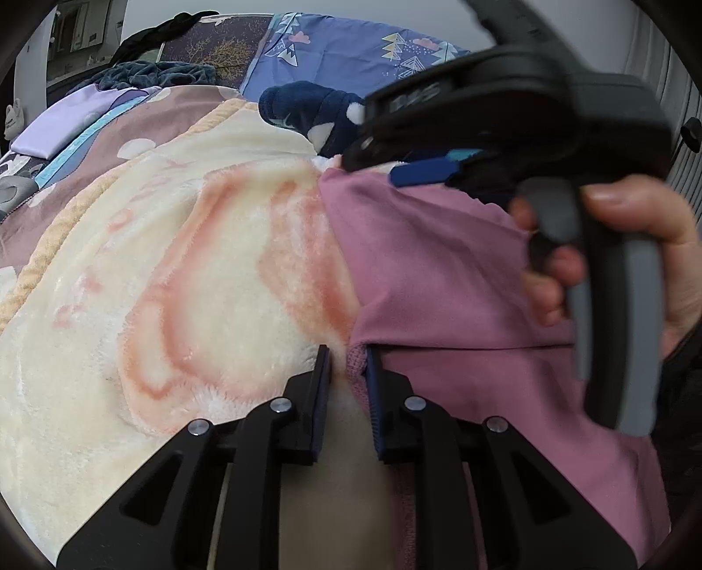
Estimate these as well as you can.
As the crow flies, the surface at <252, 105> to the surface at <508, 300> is 573 mm.
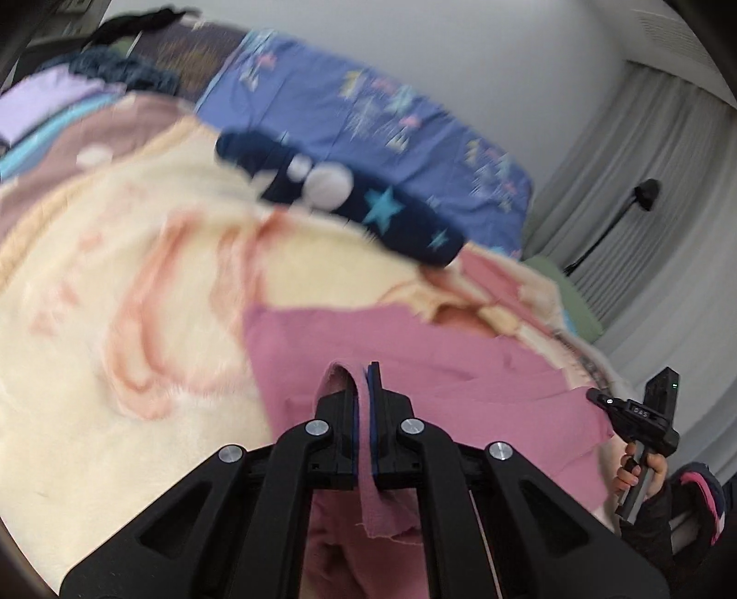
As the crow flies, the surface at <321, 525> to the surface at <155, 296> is 169 mm.
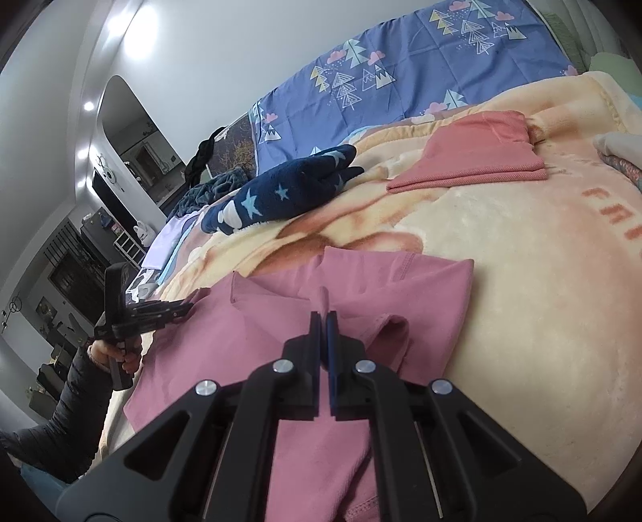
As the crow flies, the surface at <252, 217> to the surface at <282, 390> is 407 mm.
